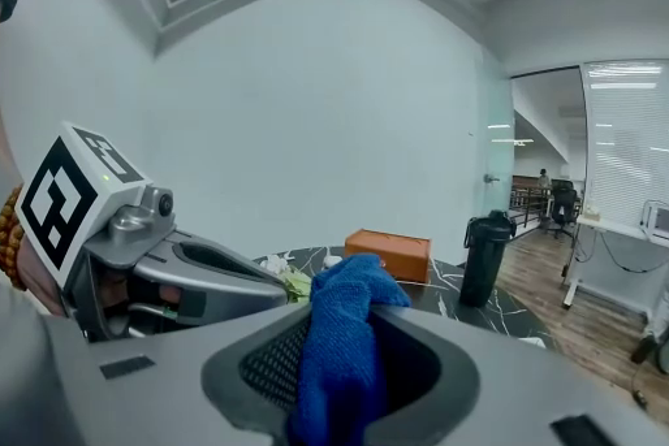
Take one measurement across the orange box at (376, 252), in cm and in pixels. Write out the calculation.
Physical span: about 23.9 cm
Opposite edges: (345, 248), (429, 261)
Span in the image = sqrt((429 - 345)^2 + (261 - 248)^2) = 85 px
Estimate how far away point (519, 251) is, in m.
2.324
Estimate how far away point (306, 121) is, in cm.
96.3
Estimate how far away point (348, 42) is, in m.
0.963
